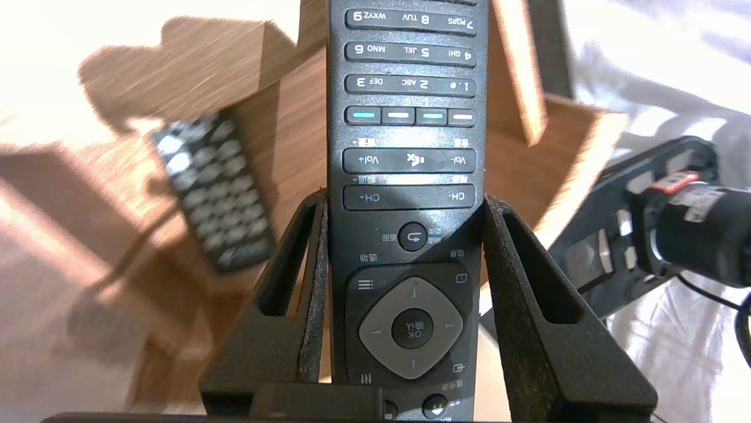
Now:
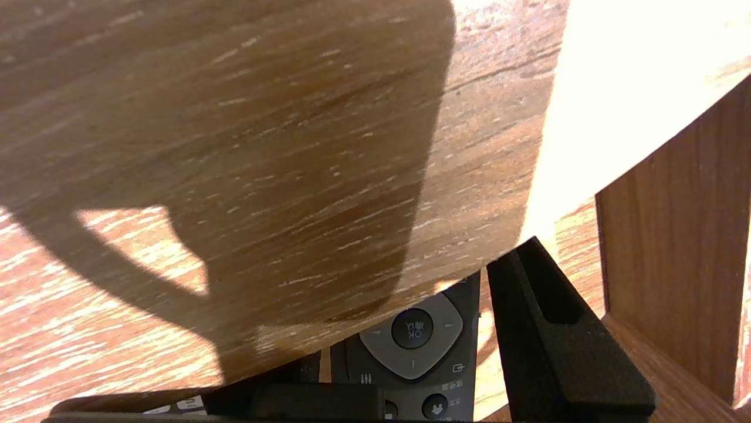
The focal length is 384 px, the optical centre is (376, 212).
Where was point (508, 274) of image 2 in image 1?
on the gripper
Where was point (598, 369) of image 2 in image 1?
on the gripper
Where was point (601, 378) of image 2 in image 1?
on the gripper
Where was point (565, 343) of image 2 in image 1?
on the gripper
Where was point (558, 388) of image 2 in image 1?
on the gripper
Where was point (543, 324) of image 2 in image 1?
on the gripper
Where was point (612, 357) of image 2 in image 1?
on the gripper
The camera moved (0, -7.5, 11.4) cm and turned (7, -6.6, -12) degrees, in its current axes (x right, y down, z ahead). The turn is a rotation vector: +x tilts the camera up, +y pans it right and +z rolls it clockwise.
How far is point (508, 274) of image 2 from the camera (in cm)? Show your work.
In image 1: it moves with the camera, so can't triangulate
Depth by eye: about 7.5 cm
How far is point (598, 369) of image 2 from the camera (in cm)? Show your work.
In image 1: it moves with the camera, so can't triangulate
Depth by eye: about 5.5 cm
